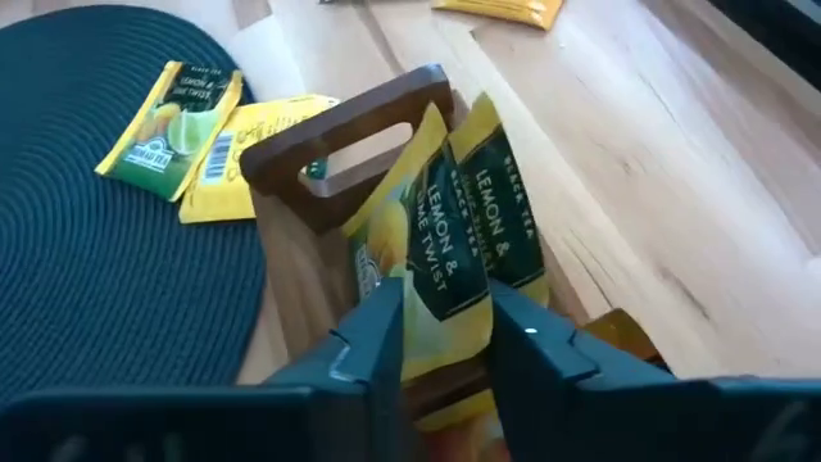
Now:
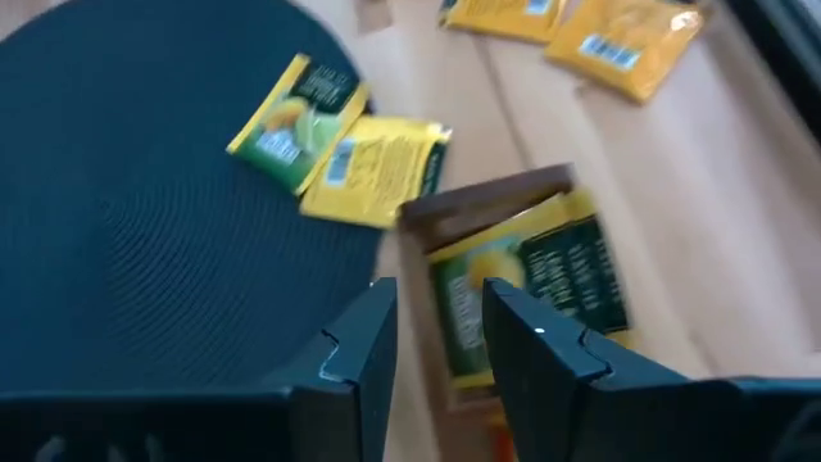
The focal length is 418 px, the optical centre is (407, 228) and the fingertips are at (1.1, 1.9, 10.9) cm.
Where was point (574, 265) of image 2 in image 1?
[476, 197]
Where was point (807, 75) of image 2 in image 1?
out of view
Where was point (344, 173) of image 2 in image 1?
[223, 167]
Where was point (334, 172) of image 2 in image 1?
[212, 169]
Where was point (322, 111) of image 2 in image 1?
[196, 110]
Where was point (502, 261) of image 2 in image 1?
[396, 211]
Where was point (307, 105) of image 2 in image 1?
[179, 109]
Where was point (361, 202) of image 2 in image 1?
[243, 192]
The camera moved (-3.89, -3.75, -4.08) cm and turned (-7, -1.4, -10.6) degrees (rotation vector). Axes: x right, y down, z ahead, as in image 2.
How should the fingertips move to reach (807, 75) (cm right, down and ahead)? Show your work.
Same point in image 1: out of view, so can't triangulate
Depth by eye: about 20.4 cm
Right of the camera: about 19.8 cm
Down from the camera: about -7.6 cm
Offset = (right, down, depth) - fingertips = (19.8, -7.6, 20.4) - (1.1, 1.9, 10.9) = (18.7, -9.5, 9.5) cm
Would the fingertips close on that exact spot? no
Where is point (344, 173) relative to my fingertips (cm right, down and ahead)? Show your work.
Same point in image 1: (223, 167)
Lens distortion: small
Without the rotation = (223, 167) rotated by (7, 1.4, 10.6) degrees = (249, 82)
Disparity in x = 249 - 344 = -95 px
Pixels from centre = 249 - 407 = -158 px
Depth = (focal length * move right - pixels from centre * move ahead) / disparity = (418 * (-3.89) - (-158) * (-4.08)) / (-95) = (-1626.02 - 644.64) / (-95) = -2270.66 / (-95) = 23.9 cm
Right of the camera = (x - centre x) * depth / focal length = (344 - 407) * 23.9 / 418 = -3.6 cm
Down from the camera = (y - centre y) * depth / focal length = (173 - 228) * 23.9 / 418 = -3.1 cm
Offset = (right, down, depth) - fingertips = (-3.6, -3.1, 23.9) - (1.1, 1.9, 10.9) = (-4.7, -5.0, 13.0) cm
Would the fingertips close on that exact spot? no
